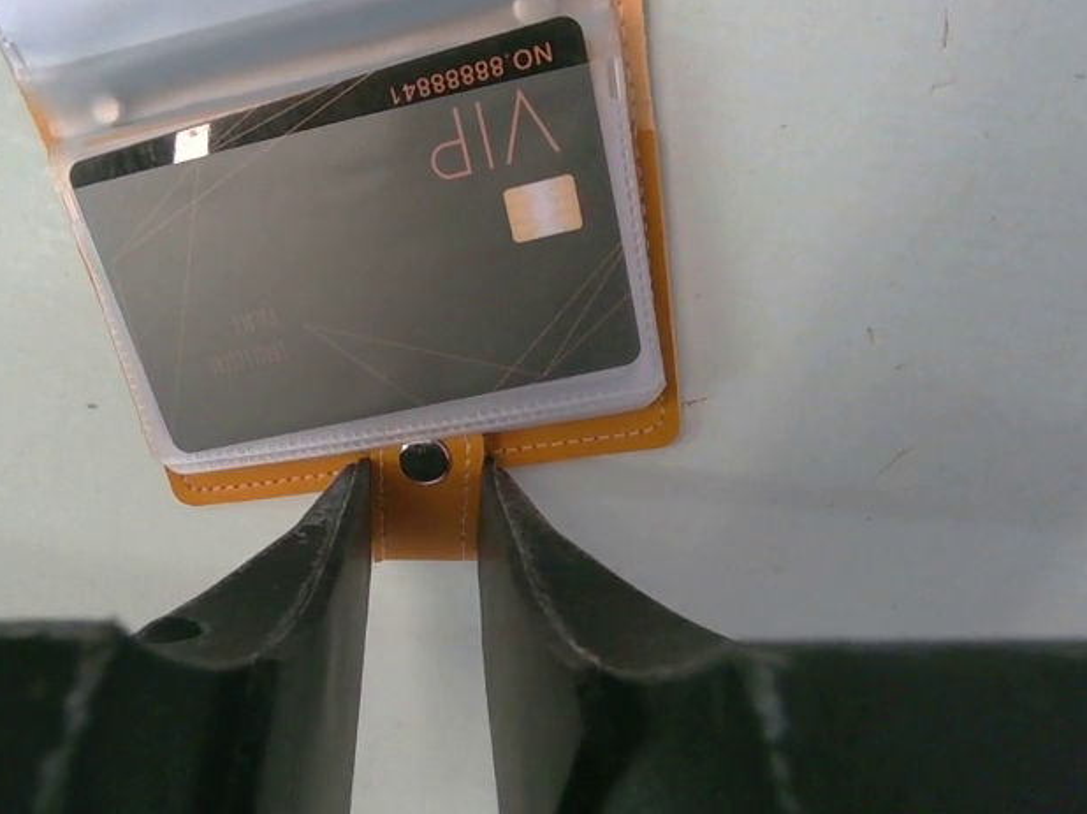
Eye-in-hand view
In this picture, how far from the camera is the credit card?
a) 12.3 cm b) 44.3 cm c) 23.4 cm
-> a) 12.3 cm
Width across the credit card, please.
a) 11.7 cm b) 5.4 cm
-> b) 5.4 cm
Before I go further, how long is the credit card?
a) 26.5 cm b) 8.4 cm c) 15.0 cm
-> b) 8.4 cm
